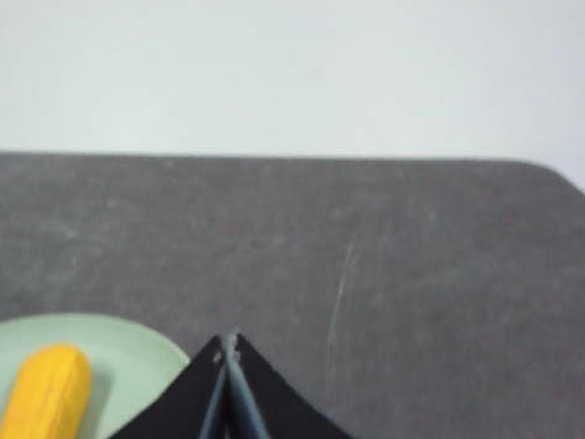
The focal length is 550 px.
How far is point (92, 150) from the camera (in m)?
0.815
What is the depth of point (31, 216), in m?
0.608
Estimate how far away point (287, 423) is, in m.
0.089
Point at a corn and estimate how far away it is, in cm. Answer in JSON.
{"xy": [48, 402], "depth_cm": 28.9}
